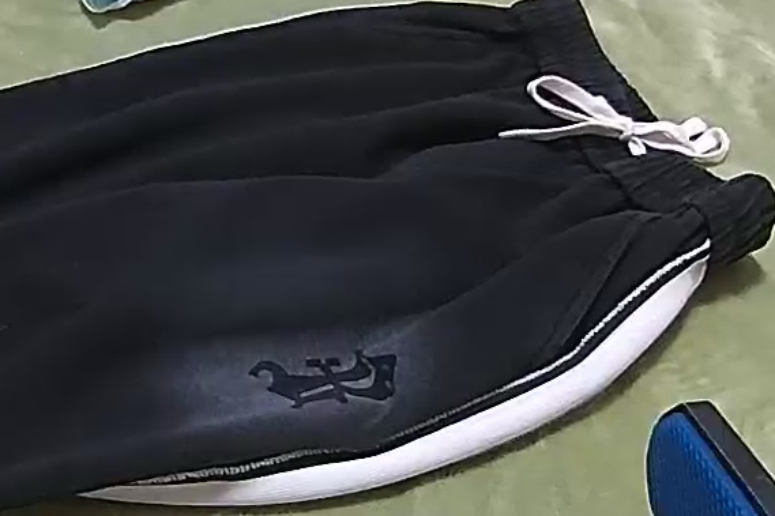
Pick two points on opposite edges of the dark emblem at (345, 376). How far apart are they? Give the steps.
Actual size ≈ 6.1 cm
Endpoints: (267, 383), (394, 373)
Apparent size = √((394 - 267)² + (383 - 373)²) = 127 px
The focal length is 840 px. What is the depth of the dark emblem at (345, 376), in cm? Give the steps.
Depth = focal length · actual size / apparent size = 840 · 6.1 / 127 = 40.3 cm
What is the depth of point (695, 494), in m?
0.094
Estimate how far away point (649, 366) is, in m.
0.401
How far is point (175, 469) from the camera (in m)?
0.349
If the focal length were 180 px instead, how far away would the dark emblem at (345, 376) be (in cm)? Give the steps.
Depth = focal length · actual size / apparent size = 180 · 6.1 / 127 = 8.6 cm
